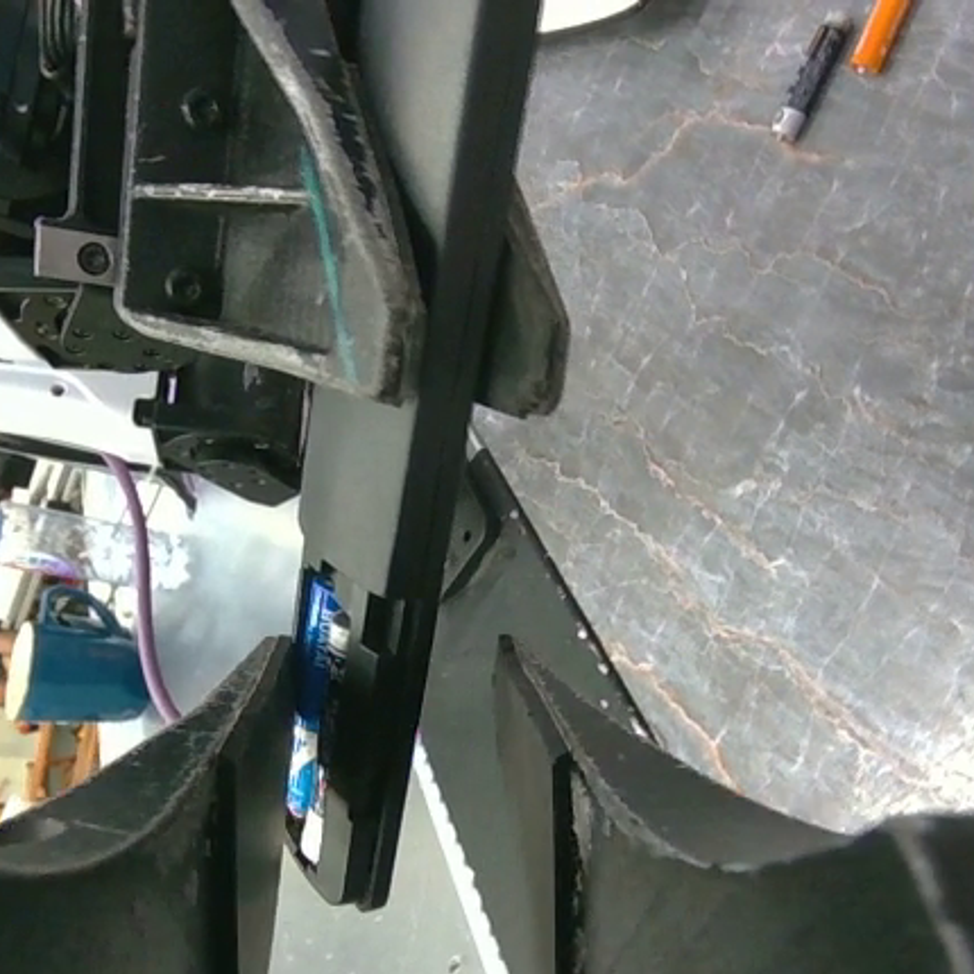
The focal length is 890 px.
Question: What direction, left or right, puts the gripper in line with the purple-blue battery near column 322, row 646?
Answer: left

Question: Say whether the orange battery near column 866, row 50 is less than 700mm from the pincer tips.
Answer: yes

